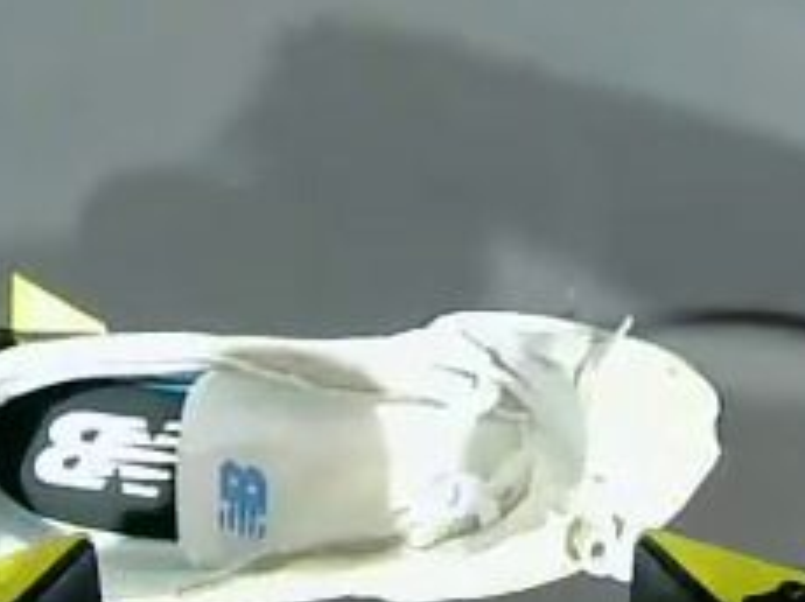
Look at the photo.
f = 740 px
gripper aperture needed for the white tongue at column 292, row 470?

4.7 centimetres.

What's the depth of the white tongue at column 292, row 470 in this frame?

20.1 centimetres.

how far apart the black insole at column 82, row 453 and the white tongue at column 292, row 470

8.4 centimetres.

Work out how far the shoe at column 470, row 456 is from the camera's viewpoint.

23.0 centimetres.

